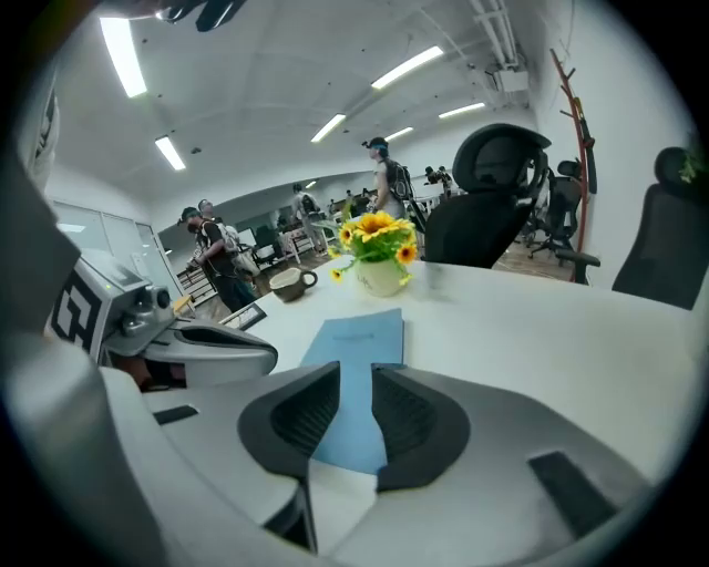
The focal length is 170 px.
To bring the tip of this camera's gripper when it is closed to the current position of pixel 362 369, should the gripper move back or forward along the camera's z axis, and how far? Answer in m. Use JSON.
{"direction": "forward", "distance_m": 0.086}

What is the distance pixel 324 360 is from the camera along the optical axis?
0.219m

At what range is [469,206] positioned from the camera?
0.315 meters

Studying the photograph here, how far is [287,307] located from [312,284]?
9.3 centimetres

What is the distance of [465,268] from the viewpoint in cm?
35.0

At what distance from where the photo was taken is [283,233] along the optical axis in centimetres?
401.4

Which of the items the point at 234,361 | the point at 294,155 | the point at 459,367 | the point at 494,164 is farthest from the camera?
the point at 294,155

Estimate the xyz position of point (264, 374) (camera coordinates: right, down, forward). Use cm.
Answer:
(-7.8, 8.0, 11.5)

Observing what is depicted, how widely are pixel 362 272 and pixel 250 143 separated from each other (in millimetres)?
5039

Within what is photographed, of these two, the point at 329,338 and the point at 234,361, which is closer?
the point at 234,361

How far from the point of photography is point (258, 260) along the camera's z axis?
11.809ft

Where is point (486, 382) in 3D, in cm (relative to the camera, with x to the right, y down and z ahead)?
(13.6, 11.1, 13.2)

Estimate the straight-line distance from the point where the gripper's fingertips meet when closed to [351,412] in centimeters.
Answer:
9.6

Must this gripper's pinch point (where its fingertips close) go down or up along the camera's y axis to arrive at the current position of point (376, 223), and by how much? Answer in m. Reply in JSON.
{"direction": "up", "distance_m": 0.157}

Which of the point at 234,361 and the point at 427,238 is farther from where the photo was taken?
the point at 427,238

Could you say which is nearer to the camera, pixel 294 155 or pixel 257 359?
pixel 257 359

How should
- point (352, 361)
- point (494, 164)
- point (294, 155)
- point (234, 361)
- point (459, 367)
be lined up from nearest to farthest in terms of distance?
point (234, 361) → point (459, 367) → point (352, 361) → point (494, 164) → point (294, 155)

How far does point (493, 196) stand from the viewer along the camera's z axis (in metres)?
0.297

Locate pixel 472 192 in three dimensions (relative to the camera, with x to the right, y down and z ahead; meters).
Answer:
(0.253, -0.191, 0.301)

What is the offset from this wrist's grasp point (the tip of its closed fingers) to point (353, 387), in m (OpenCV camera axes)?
(0.002, 0.074, 0.067)

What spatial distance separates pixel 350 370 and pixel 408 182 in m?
1.947

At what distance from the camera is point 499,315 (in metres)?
0.205

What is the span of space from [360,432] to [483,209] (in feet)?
1.524

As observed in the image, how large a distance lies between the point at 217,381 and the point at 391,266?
301 mm

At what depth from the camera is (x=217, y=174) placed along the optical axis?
9.416ft

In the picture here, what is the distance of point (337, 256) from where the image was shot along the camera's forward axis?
12.98 inches

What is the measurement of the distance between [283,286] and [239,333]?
0.274 m
